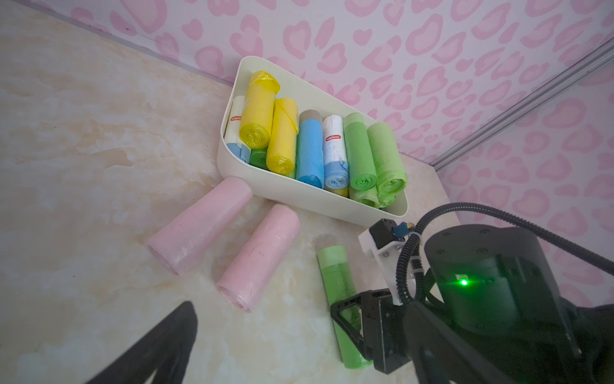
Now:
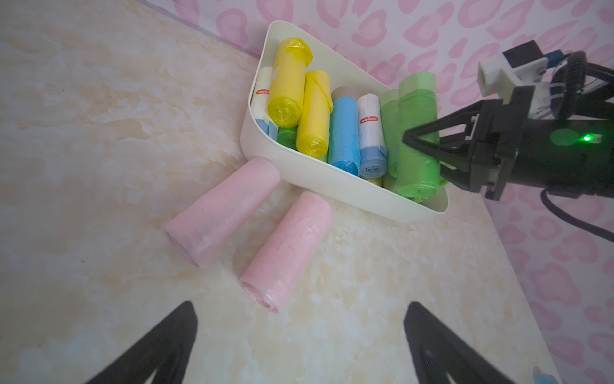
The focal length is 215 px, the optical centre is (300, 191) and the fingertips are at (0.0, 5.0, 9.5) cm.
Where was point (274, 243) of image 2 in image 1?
[246, 250]
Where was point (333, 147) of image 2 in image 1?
[299, 163]
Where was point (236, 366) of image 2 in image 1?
[214, 363]
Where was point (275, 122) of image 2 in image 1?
[247, 144]
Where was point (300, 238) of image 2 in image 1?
[270, 245]
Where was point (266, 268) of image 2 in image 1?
[239, 272]
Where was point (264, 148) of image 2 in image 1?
[236, 169]
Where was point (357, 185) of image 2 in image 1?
[321, 196]
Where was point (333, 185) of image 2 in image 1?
[300, 197]
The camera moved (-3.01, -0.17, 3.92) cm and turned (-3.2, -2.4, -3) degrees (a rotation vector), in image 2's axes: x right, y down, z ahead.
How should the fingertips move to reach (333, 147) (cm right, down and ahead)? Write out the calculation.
In image 1: (299, 163)
Lens distortion: small
With the camera's turn undone = (299, 163) rotated by (3.2, 2.4, 3) degrees = (310, 151)
Parallax in x = 310 - 333 = -23 px
Pixels from centre = 310 - 300 = 10 px
Depth = (focal length * move right - pixels from centre * move ahead) / parallax = (215 * (-3.01) - 10 * 3.92) / (-23) = (-647.15 - 39.2) / (-23) = -686.35 / (-23) = 29.8 cm
Right of the camera ≈ 4.6 cm
Down from the camera ≈ -5.8 cm
From the fingertips = (right, down, depth) - fingertips = (4.6, -5.8, 29.8) - (0.0, 5.0, 9.5) = (4.6, -10.8, 20.3) cm
Would closing now pinch that exact spot? no
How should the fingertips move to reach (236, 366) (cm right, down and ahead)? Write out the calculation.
In image 1: (214, 363)
Lens distortion: small
With the camera's turn undone = (214, 363) rotated by (3.2, 2.4, 3) degrees = (219, 337)
Parallax in y = 337 - 366 = -29 px
Pixels from centre = 337 - 191 = 146 px
Depth = (focal length * move down - pixels from centre * move ahead) / parallax = (215 * (-0.17) - 146 * 3.92) / (-29) = (-36.55 - 572.32) / (-29) = -608.87 / (-29) = 21.0 cm
Right of the camera ≈ -6.3 cm
Down from the camera ≈ 16.1 cm
From the fingertips = (right, down, depth) - fingertips = (-6.3, 16.1, 21.0) - (0.0, 5.0, 9.5) = (-6.3, 11.1, 11.5) cm
Would closing now pinch that exact spot? no
